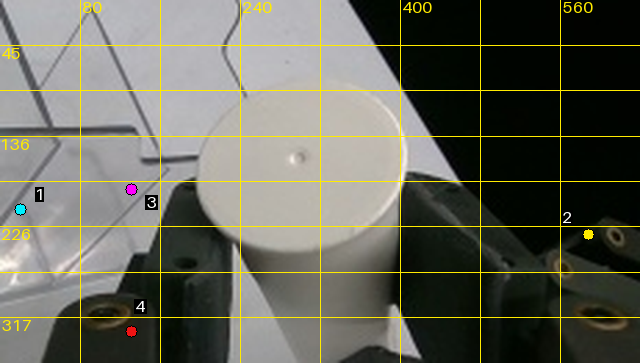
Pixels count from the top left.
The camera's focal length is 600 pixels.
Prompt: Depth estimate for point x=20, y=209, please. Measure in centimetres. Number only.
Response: 14.2

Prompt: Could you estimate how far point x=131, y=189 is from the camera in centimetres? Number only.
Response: 16.3

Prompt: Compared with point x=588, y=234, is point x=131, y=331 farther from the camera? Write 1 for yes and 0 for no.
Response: 0

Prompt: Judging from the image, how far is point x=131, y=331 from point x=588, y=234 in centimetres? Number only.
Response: 12.4

